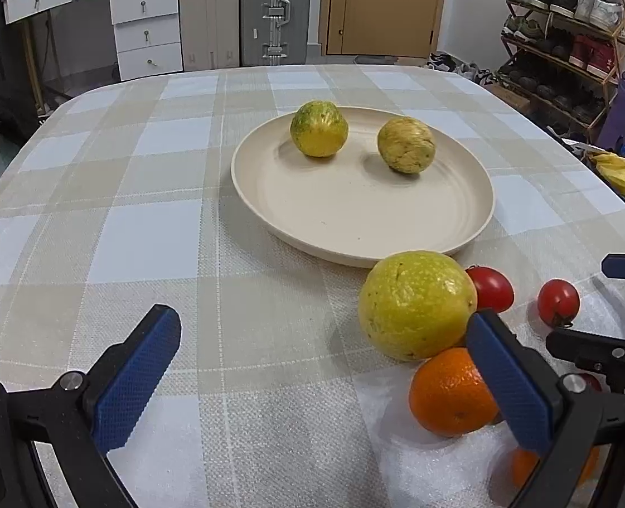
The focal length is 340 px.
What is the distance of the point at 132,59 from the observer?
5.369 feet

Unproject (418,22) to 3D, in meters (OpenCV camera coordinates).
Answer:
(0.877, -1.875, 2.248)

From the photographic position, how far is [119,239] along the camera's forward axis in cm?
24.8

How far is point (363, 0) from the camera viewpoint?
205.4 cm

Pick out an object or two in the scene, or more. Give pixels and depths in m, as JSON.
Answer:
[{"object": "plate", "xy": [359, 243], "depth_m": 0.256}]

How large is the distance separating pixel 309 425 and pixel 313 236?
0.14 metres

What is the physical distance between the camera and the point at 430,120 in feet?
1.41

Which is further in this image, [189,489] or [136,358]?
[189,489]

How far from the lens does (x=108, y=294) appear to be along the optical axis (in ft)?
0.69

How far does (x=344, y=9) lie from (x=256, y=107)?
7.705ft

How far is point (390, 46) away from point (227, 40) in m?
1.42

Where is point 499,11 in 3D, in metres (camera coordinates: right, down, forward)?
(1.339, -1.676, 1.704)

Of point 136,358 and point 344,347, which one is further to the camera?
point 344,347

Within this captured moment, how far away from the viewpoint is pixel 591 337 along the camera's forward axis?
14.3cm

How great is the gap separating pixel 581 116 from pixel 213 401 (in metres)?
1.94

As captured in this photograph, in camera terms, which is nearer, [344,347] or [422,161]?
[344,347]

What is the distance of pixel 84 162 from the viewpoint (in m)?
0.32

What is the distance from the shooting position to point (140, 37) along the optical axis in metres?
1.55
